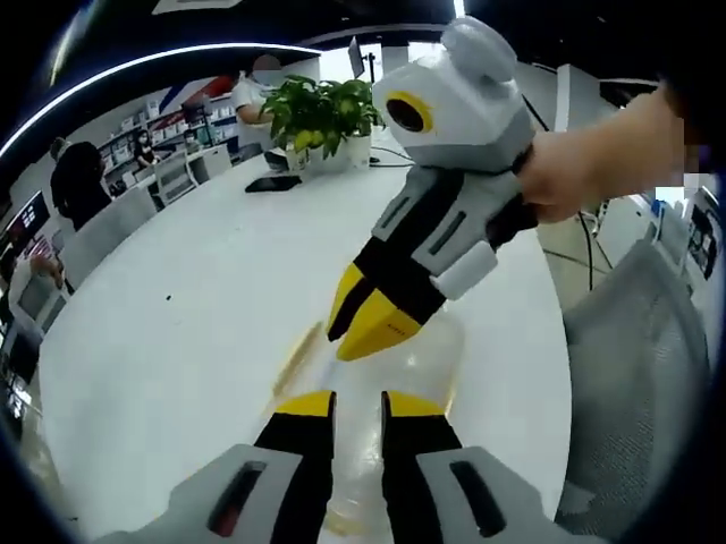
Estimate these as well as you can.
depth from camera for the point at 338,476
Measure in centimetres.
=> roughly 14.6 centimetres
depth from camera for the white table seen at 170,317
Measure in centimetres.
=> roughly 27.8 centimetres
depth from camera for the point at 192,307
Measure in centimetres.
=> roughly 29.2 centimetres
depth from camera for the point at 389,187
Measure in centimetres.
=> roughly 55.0 centimetres
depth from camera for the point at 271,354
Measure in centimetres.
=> roughly 23.8 centimetres
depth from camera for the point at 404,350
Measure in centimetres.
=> roughly 23.5 centimetres
